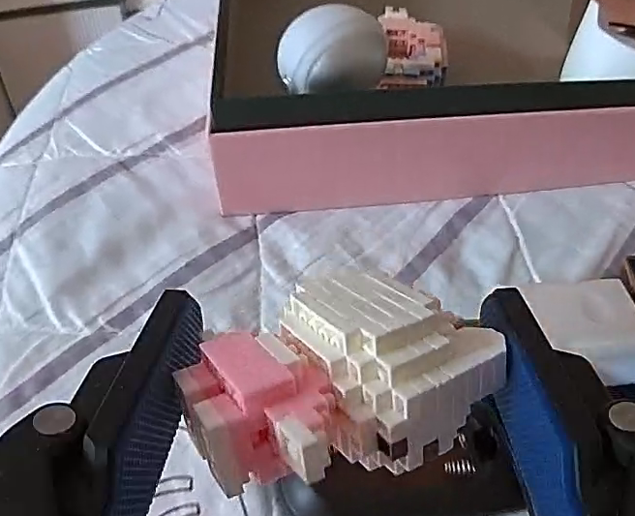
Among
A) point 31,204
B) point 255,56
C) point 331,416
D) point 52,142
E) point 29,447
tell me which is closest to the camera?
point 29,447

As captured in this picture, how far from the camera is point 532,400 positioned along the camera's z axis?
90 mm

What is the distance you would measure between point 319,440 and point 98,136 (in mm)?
230

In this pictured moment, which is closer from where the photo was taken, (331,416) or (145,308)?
(331,416)

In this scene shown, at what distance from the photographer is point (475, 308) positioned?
0.718ft

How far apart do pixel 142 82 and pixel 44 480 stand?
26.9 centimetres

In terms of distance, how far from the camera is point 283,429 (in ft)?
0.308

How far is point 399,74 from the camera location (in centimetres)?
26.5

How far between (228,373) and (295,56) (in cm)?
15.3

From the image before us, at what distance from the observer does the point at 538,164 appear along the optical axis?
241mm

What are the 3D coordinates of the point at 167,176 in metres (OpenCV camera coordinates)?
(-0.067, -0.035, 0.259)

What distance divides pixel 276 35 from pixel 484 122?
0.154 m

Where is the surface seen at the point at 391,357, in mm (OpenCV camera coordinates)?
(12, 16, 96)

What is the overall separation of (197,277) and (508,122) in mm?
135

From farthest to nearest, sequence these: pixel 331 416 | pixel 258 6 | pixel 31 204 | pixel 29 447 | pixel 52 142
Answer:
pixel 258 6 > pixel 52 142 > pixel 31 204 > pixel 331 416 > pixel 29 447

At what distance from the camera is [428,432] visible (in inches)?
3.82

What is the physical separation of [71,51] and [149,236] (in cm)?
93.9

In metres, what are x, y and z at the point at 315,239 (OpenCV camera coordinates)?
(-0.001, -0.007, 0.240)

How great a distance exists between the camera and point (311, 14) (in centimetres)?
22.2

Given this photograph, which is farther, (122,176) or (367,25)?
(122,176)

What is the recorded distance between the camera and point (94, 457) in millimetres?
77

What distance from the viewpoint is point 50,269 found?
0.226 m

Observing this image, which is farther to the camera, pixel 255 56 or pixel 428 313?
pixel 255 56
